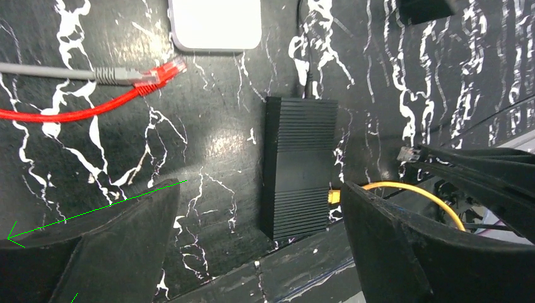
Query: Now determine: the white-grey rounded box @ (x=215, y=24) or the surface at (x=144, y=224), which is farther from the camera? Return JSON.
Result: {"answer": "white-grey rounded box @ (x=215, y=24)"}
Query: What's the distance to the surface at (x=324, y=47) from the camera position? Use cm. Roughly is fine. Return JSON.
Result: {"answer_cm": 28}
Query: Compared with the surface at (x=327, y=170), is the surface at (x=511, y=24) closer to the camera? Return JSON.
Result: {"answer": false}
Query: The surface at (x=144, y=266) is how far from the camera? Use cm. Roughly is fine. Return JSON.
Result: {"answer_cm": 11}
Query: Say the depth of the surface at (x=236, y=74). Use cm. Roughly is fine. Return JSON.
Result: {"answer_cm": 25}
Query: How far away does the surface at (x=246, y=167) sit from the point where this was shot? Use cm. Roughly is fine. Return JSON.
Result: {"answer_cm": 27}
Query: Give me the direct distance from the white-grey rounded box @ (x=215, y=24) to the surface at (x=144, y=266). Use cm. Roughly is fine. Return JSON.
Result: {"answer_cm": 18}
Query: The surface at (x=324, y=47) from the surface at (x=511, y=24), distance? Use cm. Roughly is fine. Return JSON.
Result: {"answer_cm": 35}
